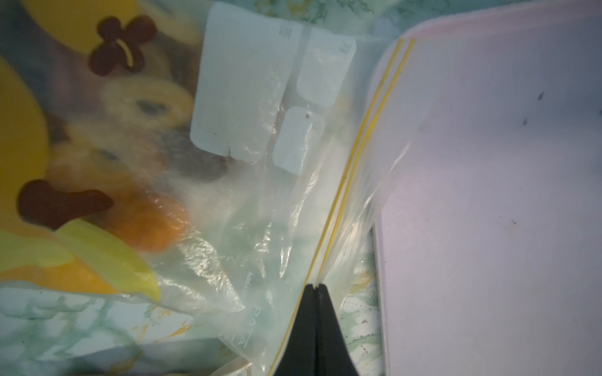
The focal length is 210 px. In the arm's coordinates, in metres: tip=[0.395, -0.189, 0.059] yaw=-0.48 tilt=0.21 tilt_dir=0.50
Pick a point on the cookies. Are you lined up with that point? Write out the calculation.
Cookies: pixel (146, 104)
Going straight down, the gripper lands at: (302, 238)
Gap right in the picture: about -0.076 m
Gap up in the picture: about 0.078 m
Picture right, in the arm's axes = (cos(yaw), sin(yaw)) = (cos(-0.48), sin(-0.48)) = (0.887, -0.462)
Picture up, in the arm's axes = (-sin(yaw), cos(yaw)) = (0.462, 0.887)
Move = gap right * picture right + gap up * picture up = -0.076 * (0.887, -0.462) + 0.078 * (0.462, 0.887) = (-0.031, 0.104) m
Target = tip + move = (0.395, -0.189) + (-0.031, 0.104) = (0.364, -0.085) m
Length of the move = sqrt((-0.031)^2 + 0.104^2) = 0.109 m
Lined up (within 0.02 m)? 0.109 >= 0.02, so no
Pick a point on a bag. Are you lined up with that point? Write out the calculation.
Bag: pixel (261, 211)
Going straight down, the gripper lands at: (302, 238)
Gap right in the picture: about -0.026 m
Gap up in the picture: about 0.019 m
Picture right, in the arm's axes = (cos(yaw), sin(yaw)) = (cos(-0.48), sin(-0.48)) = (0.887, -0.462)
Picture up, in the arm's axes = (-sin(yaw), cos(yaw)) = (0.462, 0.887)
Move = gap right * picture right + gap up * picture up = -0.026 * (0.887, -0.462) + 0.019 * (0.462, 0.887) = (-0.014, 0.029) m
Target = tip + move = (0.395, -0.189) + (-0.014, 0.029) = (0.381, -0.160) m
Length of the move = sqrt((-0.014)^2 + 0.029^2) = 0.032 m
Lined up (within 0.02 m)? 0.032 >= 0.02, so no
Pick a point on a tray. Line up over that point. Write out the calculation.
Tray: pixel (489, 195)
Going straight down, the gripper lands at: (302, 238)
Gap right in the picture: about 0.124 m
Gap up in the picture: about 0.023 m
Picture right, in the arm's axes = (cos(yaw), sin(yaw)) = (cos(-0.48), sin(-0.48)) = (0.887, -0.462)
Picture up, in the arm's axes = (-sin(yaw), cos(yaw)) = (0.462, 0.887)
Move = gap right * picture right + gap up * picture up = 0.124 * (0.887, -0.462) + 0.023 * (0.462, 0.887) = (0.121, -0.037) m
Target = tip + move = (0.395, -0.189) + (0.121, -0.037) = (0.516, -0.226) m
Length of the move = sqrt(0.121^2 + (-0.037)^2) = 0.127 m
Lined up before the move (within 0.02 m)? 0.127 >= 0.02, so no
